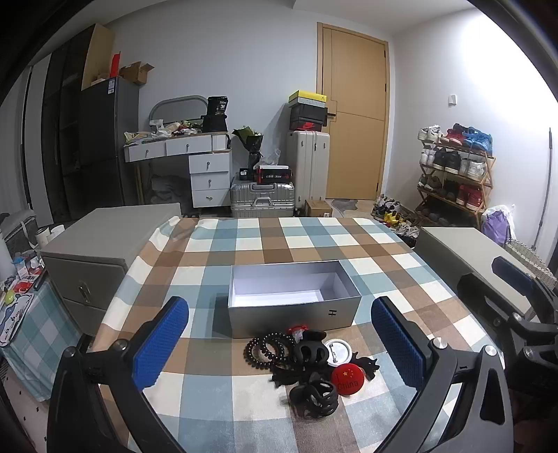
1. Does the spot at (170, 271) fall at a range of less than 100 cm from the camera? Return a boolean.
true
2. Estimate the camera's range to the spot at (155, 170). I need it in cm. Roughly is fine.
191 cm
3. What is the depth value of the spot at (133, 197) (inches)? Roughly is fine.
67 in
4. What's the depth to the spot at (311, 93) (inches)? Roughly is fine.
59 in
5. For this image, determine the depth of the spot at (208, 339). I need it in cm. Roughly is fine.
27 cm
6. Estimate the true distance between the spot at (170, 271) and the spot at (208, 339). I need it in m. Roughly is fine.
0.20 m
